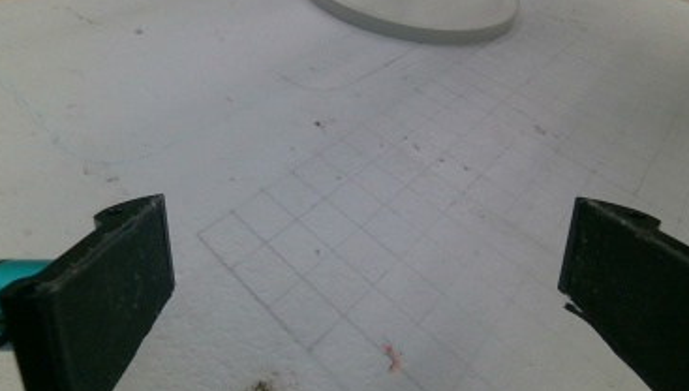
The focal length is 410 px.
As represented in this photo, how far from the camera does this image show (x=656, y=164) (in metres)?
0.266

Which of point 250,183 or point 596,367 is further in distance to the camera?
point 250,183

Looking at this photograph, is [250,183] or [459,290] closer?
[459,290]

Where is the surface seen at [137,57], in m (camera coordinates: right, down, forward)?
(-0.137, -0.092, 0.261)

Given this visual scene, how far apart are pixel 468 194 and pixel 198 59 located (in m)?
0.194

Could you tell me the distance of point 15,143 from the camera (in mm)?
199

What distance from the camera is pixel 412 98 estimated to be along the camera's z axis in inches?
10.77

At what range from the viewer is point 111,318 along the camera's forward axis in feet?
0.227

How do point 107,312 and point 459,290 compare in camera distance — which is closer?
point 107,312

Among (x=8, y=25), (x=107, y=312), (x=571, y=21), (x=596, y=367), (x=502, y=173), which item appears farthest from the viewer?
(x=571, y=21)

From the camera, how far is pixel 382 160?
0.757 feet

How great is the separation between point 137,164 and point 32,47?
0.445ft

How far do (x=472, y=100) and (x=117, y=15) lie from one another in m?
0.264

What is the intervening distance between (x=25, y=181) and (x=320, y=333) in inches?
6.16

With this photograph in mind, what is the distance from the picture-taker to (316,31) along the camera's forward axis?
0.315m

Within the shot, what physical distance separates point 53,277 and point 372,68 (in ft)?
0.859

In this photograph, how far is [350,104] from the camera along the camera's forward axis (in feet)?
0.853

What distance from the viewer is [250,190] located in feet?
0.664

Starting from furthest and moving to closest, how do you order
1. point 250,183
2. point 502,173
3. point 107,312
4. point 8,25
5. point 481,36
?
point 481,36 → point 8,25 → point 502,173 → point 250,183 → point 107,312

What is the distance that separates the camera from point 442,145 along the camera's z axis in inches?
9.70

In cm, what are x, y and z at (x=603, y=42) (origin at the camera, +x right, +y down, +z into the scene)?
(23.5, -13.9, 37.7)

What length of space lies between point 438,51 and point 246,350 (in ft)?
0.864

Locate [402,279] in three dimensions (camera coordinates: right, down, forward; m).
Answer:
(0.026, 0.037, 0.183)
